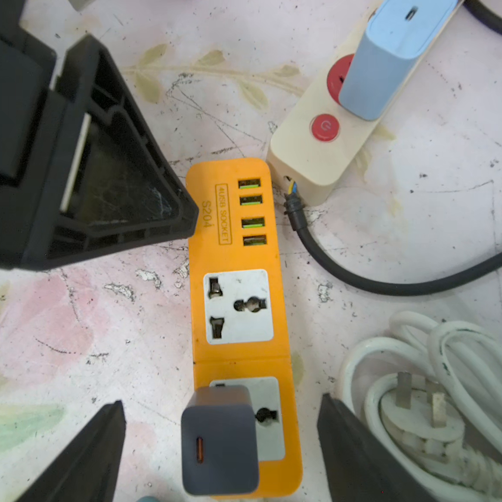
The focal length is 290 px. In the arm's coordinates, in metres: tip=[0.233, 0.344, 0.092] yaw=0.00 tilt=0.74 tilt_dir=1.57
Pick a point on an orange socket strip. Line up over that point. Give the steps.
Orange socket strip: pixel (238, 304)
Going straight down, the gripper lands at: (220, 408)
Error right in the image ≈ 0.009 m
Error up in the image ≈ 0.040 m
Image right, in the arm's axes = (cos(yaw), sin(yaw)) = (cos(0.00), sin(0.00)) = (1.000, 0.000)
Image up, in the arm's axes = (-sin(yaw), cos(yaw)) = (0.000, 1.000)
Move = error right · image right + error up · image up = 0.009 · (1.000, 0.000) + 0.040 · (0.000, 1.000) = (0.009, 0.040) m
New position = tip + move = (0.233, 0.344) + (0.009, 0.040) = (0.242, 0.384) m
Distance to move = √(0.009² + 0.040²) = 0.041 m
Lined up to begin with (within 0.02 m)? 0.041 ≥ 0.02, so no
